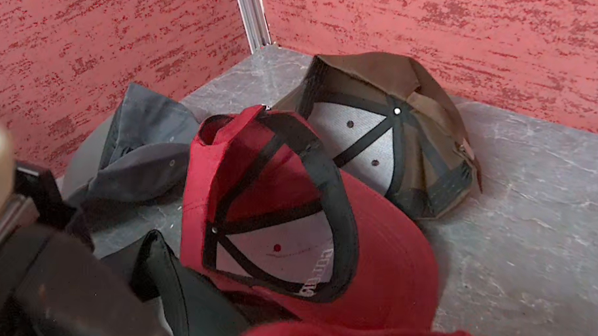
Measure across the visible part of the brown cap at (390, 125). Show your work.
True span ≈ 20.3 cm
Edges: (316, 56), (465, 195)
Apparent span = √((465 - 316)² + (195 - 56)²) = 204 px
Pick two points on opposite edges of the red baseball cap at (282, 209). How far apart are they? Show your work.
True span ≈ 24.1 cm
Edges: (187, 175), (437, 266)
Apparent span = √((437 - 187)² + (266 - 175)²) = 266 px
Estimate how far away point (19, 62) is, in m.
0.679
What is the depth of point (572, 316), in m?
0.360
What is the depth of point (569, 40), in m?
0.485
